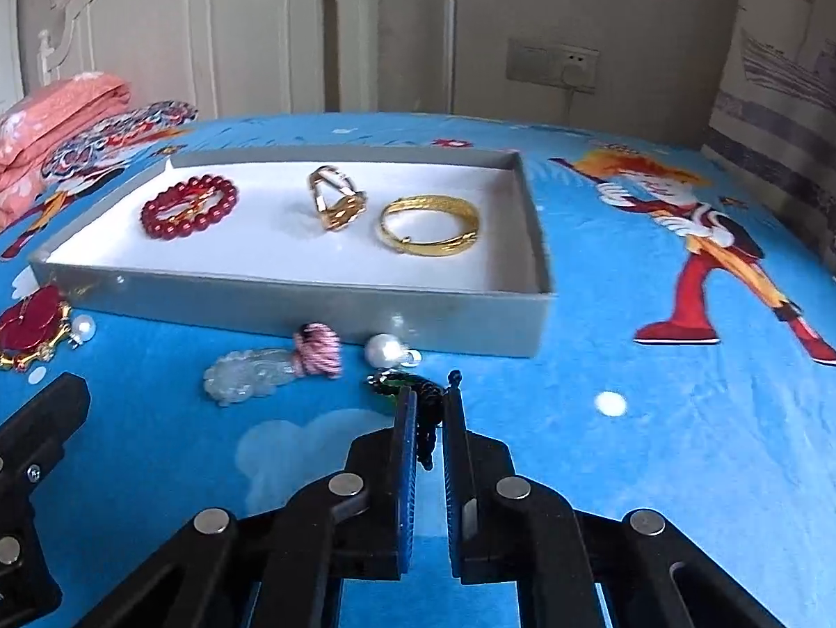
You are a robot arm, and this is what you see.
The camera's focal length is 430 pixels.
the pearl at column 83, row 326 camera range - 17 cm
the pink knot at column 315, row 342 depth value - 15 cm
